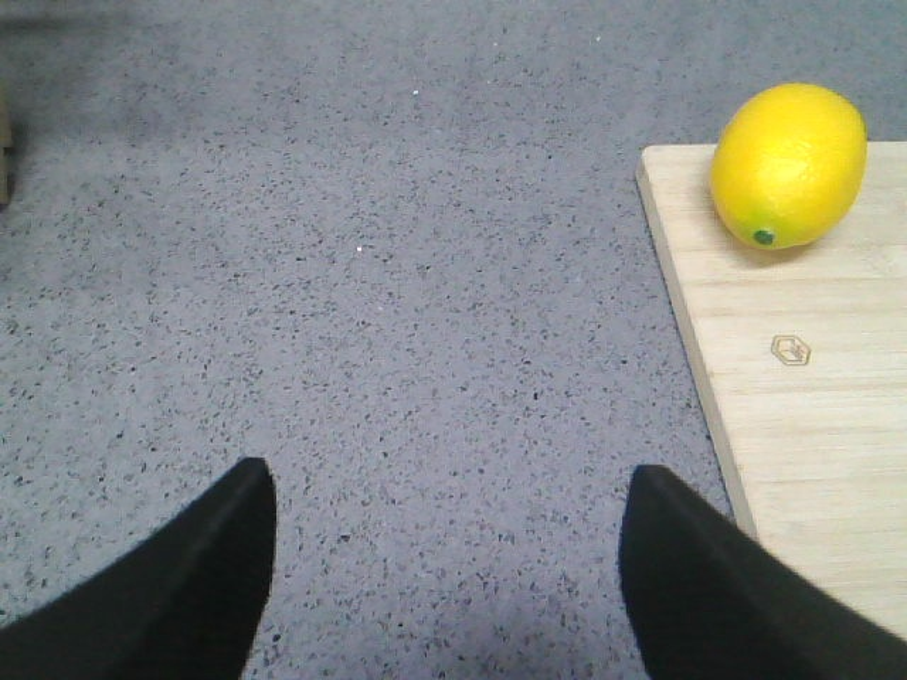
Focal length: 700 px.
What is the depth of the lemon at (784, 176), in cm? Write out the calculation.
Actual size ≈ 7.9 cm
Opposite edges: (761, 247), (815, 85)
Size in the image = sqrt((815 - 761)^2 + (247 - 85)^2) = 171 px
Depth = focal length * actual size / size in the image = 700 * 7.9 / 171 = 32.3 cm
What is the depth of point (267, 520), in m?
0.111
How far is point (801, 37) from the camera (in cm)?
48.9
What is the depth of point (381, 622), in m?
0.260
